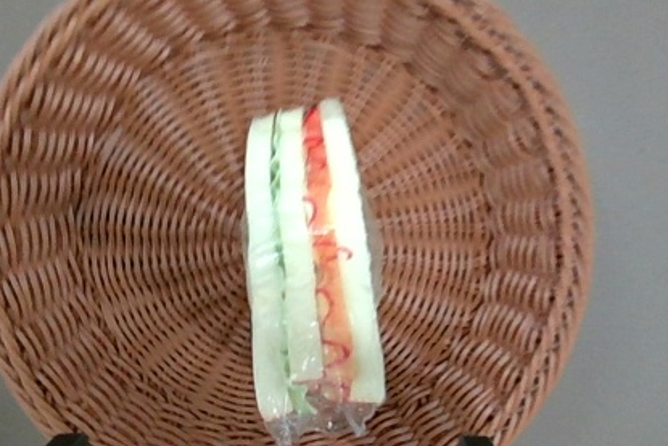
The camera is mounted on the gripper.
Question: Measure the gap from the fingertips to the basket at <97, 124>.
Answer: 21.8 cm

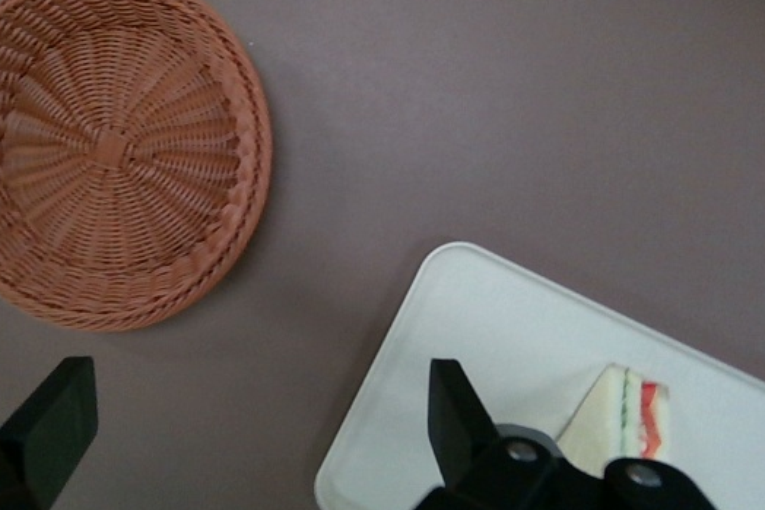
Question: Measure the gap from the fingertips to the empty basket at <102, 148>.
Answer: 37.9 cm

